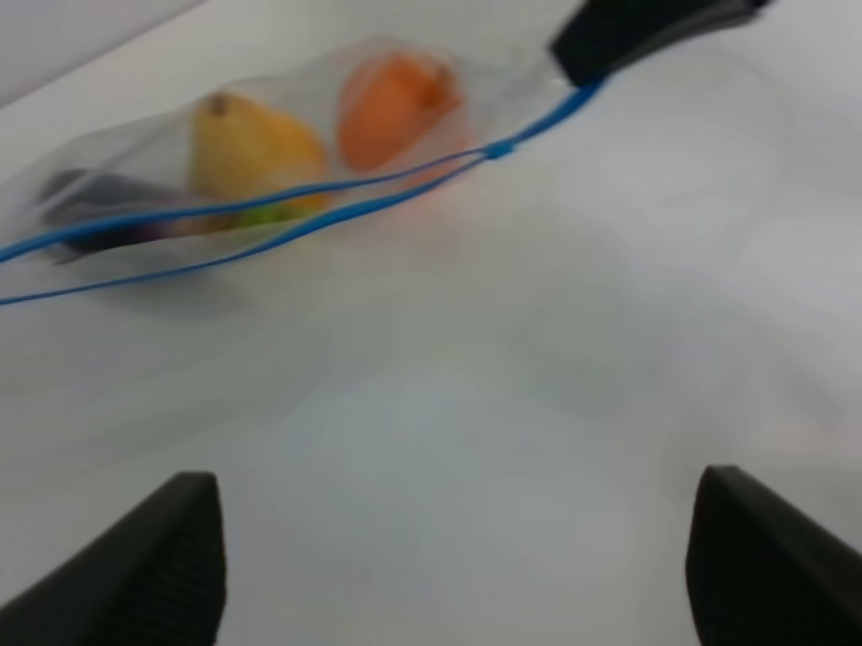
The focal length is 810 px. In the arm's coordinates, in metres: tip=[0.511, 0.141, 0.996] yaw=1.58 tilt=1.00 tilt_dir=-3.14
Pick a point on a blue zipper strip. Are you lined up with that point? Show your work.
Blue zipper strip: at (337, 216)
Going straight down, the gripper lands: below the picture
Gap right in the picture ≈ -0.059 m
Gap up in the picture ≈ 0.268 m
Picture right, in the arm's axes = (cos(yaw), sin(yaw)) = (cos(1.58), sin(1.58)) = (-0.009, 1.000)
Picture up, in the arm's axes = (-sin(yaw), cos(yaw)) = (-1.000, -0.009)
Move = gap right × picture right + gap up × picture up = -0.059 × (-0.009, 1.000) + 0.268 × (-1.000, -0.009) = (-0.267, -0.061) m
Goal = tip + move = (0.511, 0.141) + (-0.267, -0.061) = (0.244, 0.080) m
Length of the move = √((-0.267)² + (-0.061)²) = 0.274 m
Lined up (within 0.02 m)? 0.274 ≥ 0.02, so no
